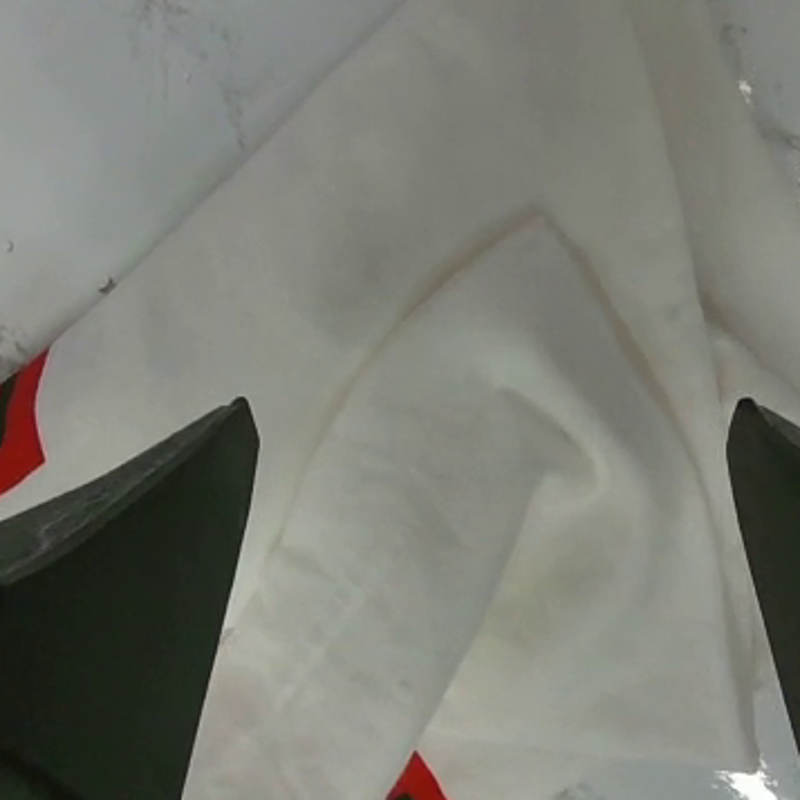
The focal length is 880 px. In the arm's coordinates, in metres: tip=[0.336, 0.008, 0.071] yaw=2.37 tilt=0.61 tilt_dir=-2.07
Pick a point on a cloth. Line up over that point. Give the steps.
Cloth: at (496, 283)
Where the gripper would land: (527, 347)
Offset right in the image ≈ -0.008 m
Offset up in the image ≈ 0.013 m
Image right, in the arm's axes = (cos(yaw), sin(yaw)) = (cos(2.37), sin(2.37)) = (-0.717, 0.697)
Image up, in the arm's axes = (-sin(yaw), cos(yaw)) = (-0.697, -0.717)
Move = offset right × image right + offset up × image up = -0.008 × (-0.717, 0.697) + 0.013 × (-0.697, -0.717) = (-0.003, -0.015) m
New position = tip + move = (0.336, 0.008) + (-0.003, -0.015) = (0.333, -0.007) m
Distance to move = √((-0.003)² + (-0.015)²) = 0.015 m
Lined up already (within 0.02 m)? 0.015 < 0.02, so yes
